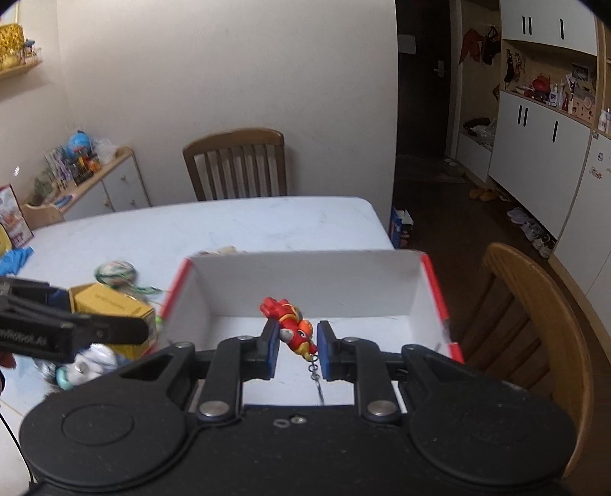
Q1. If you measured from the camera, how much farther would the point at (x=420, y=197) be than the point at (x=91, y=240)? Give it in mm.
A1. Approximately 1551 mm

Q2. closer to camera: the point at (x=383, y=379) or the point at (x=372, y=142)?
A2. The point at (x=383, y=379)

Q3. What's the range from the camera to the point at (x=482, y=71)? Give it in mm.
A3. Approximately 1883 mm

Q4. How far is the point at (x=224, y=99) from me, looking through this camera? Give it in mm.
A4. Approximately 1078 mm

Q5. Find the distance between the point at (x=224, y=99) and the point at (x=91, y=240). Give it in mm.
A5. Approximately 842 mm

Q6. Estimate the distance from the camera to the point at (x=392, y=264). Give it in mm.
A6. Approximately 312 mm

